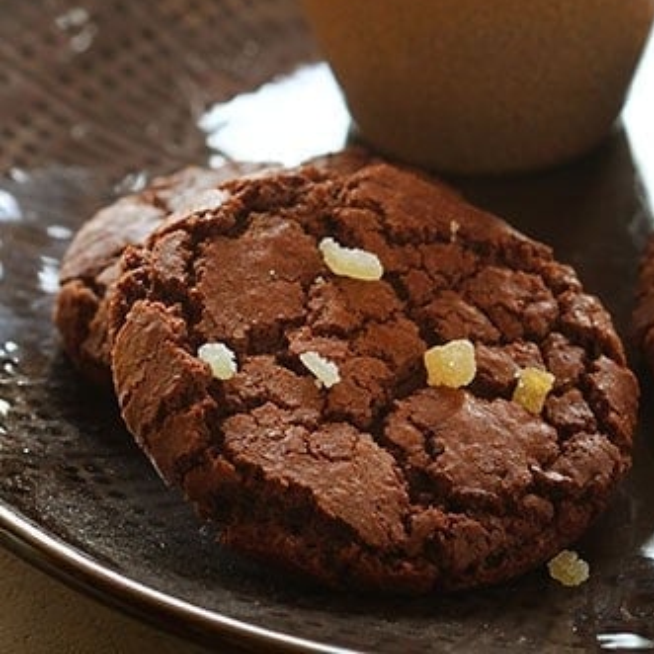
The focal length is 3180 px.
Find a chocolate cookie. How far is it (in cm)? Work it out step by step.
Location: (372, 382)
Edge pixels: (115, 295), (625, 465)
Apparent size = sqrt((625 - 115)^2 + (465 - 295)^2) = 538 px
Physical size ≈ 7.5 cm
Depth = focal length * physical size / apparent size = 3180 * 7.5 / 538 = 44.3 cm
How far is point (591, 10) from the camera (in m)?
0.513
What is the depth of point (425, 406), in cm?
44.2
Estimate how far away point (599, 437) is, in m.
0.445
